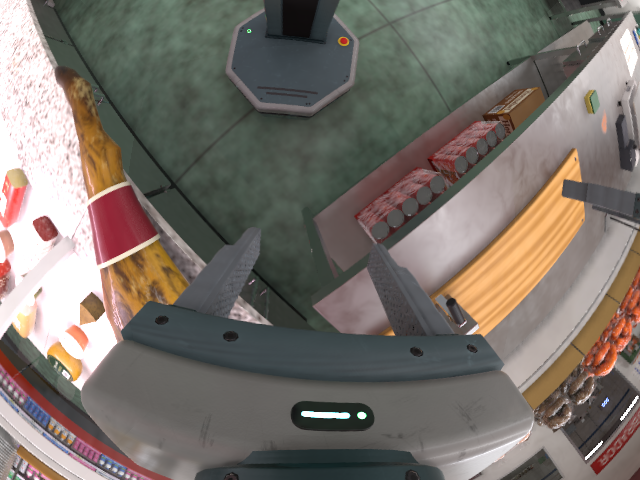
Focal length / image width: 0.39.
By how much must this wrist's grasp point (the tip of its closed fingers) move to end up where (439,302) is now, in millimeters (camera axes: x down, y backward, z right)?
(123, -261, 254)

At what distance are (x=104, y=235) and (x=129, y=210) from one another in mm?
58

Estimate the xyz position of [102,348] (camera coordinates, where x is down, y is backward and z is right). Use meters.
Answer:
(0.374, -0.567, -0.749)

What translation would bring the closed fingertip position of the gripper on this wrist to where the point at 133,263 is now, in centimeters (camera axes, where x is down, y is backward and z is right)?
(2.9, -10.1, -28.5)

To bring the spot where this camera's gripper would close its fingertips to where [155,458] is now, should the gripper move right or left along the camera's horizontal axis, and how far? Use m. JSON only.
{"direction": "left", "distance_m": 0.038}

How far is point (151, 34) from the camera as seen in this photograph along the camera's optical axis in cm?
83.2

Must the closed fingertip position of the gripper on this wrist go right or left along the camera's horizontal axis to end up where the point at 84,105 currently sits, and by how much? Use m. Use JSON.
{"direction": "left", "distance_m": 0.390}

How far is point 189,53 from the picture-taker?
3.063ft

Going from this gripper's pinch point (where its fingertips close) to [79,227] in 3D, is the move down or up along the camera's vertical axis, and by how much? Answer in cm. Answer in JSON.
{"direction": "up", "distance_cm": 3.5}

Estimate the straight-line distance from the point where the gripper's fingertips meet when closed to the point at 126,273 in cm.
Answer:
31.6

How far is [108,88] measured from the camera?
892mm

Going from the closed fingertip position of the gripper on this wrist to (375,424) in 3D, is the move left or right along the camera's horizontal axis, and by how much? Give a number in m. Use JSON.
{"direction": "right", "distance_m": 0.016}

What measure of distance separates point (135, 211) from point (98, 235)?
0.251 ft

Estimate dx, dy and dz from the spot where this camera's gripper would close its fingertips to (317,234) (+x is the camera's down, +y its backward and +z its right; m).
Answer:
(-0.027, -0.655, -0.005)

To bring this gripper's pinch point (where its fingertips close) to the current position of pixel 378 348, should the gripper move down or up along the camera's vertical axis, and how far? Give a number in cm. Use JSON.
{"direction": "down", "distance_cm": 2.7}

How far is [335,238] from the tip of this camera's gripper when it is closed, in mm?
928

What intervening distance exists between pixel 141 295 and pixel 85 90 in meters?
0.374

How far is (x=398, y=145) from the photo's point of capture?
1.264 m

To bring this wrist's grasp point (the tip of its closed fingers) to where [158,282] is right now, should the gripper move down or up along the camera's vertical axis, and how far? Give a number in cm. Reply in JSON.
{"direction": "down", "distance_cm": 6.0}

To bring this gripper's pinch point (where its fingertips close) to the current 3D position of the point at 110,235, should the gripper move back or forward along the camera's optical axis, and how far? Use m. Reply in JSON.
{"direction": "forward", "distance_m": 0.078}
